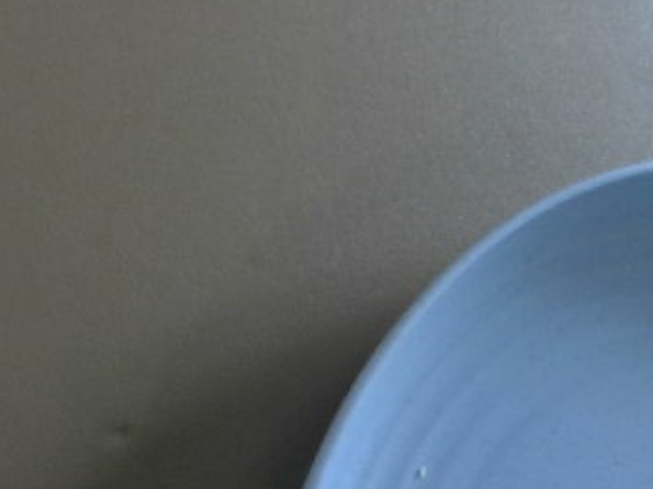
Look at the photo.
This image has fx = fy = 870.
Can you see whether the spot at pixel x=51, y=411 or the spot at pixel x=592, y=417 is farther from the camera?
(A) the spot at pixel x=51, y=411
(B) the spot at pixel x=592, y=417
Answer: B
